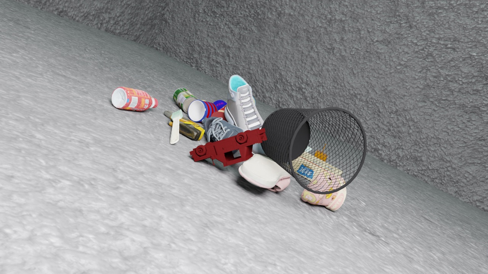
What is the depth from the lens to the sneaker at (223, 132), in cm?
96.2
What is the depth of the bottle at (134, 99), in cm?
97.6
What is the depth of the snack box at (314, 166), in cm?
116.5
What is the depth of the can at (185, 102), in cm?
128.9
